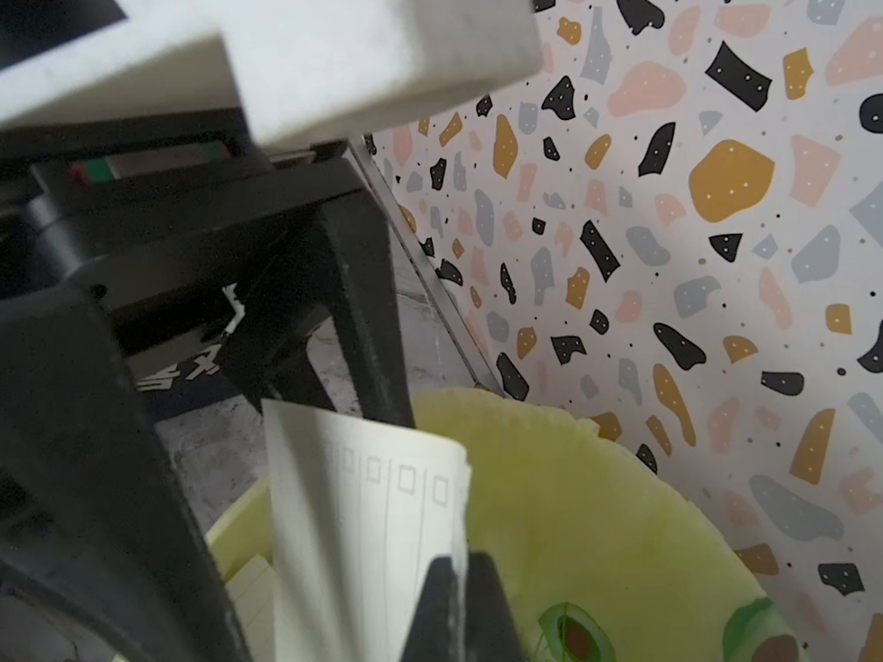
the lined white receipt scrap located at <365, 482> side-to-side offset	20 millimeters left
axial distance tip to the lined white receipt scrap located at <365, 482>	21 millimeters
